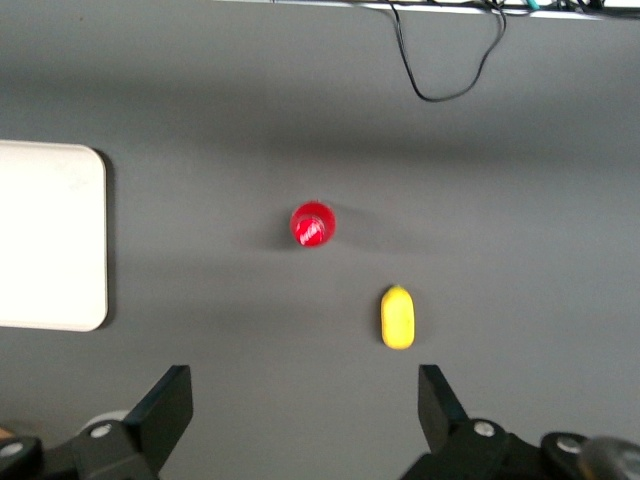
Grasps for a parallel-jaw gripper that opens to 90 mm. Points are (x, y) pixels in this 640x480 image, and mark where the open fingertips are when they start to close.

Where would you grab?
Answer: [[373, 315], [417, 313]]

